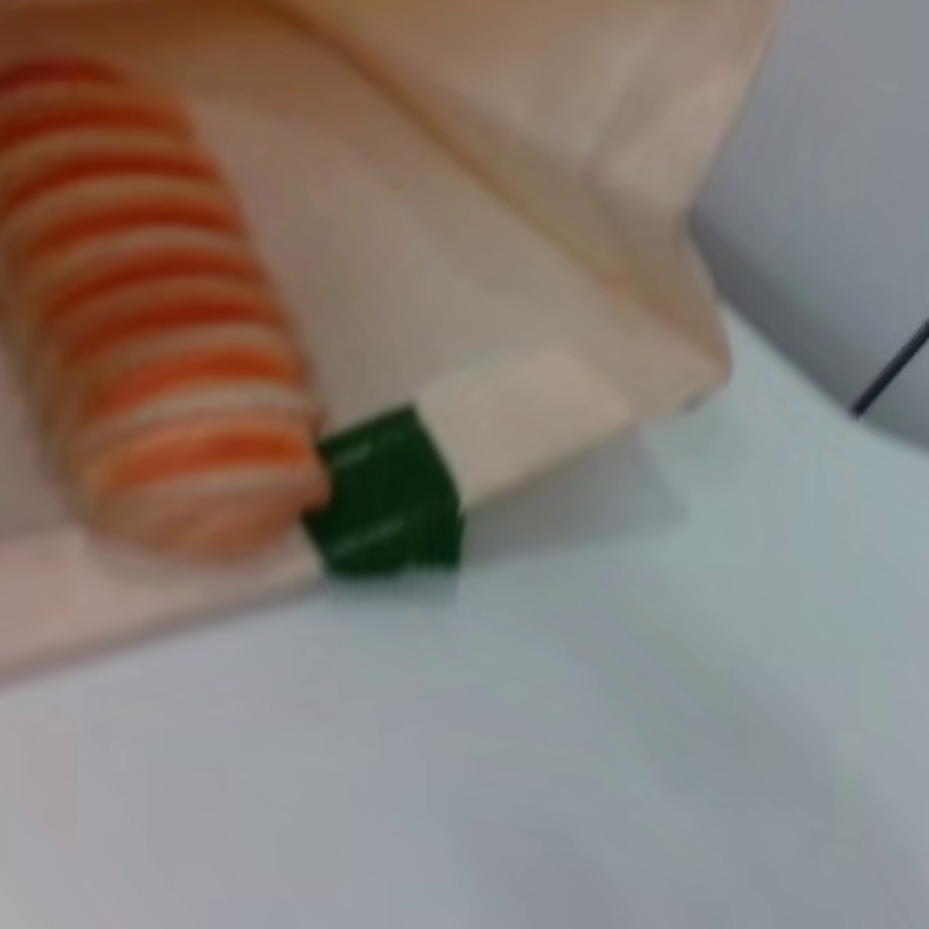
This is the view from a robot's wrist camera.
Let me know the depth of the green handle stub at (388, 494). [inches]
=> 11.7 inches
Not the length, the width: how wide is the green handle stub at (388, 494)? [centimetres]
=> 3.2 centimetres
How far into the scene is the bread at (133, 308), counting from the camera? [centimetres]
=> 29.0 centimetres
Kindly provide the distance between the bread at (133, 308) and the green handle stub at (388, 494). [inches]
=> 2.9 inches
